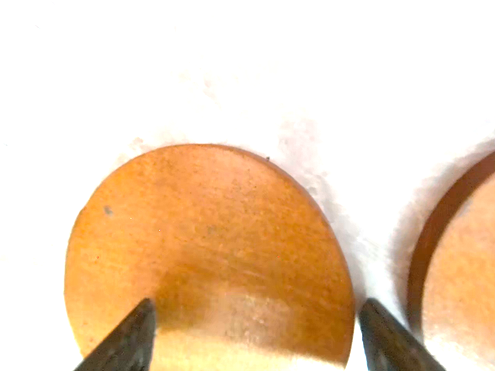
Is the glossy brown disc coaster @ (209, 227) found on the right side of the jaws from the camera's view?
no
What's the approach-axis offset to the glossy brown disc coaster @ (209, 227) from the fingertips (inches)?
0.5 in.
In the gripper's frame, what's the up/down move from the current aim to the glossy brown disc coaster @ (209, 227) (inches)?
You need 1.1 in up.
